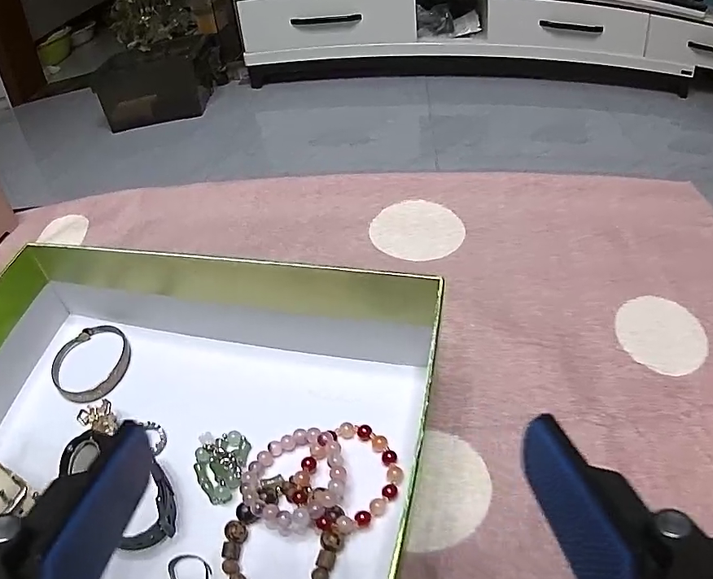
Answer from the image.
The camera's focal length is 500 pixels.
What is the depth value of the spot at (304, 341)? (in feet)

It's roughly 0.9 ft from the lens.

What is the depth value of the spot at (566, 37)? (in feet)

It's roughly 4.7 ft from the lens.

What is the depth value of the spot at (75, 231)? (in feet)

It's roughly 1.3 ft from the lens.

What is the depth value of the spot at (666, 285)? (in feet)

It's roughly 1.0 ft from the lens.

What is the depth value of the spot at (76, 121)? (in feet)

It's roughly 5.7 ft from the lens.

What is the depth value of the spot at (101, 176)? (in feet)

It's roughly 4.5 ft from the lens.

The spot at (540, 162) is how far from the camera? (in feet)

Approximately 4.1 ft.

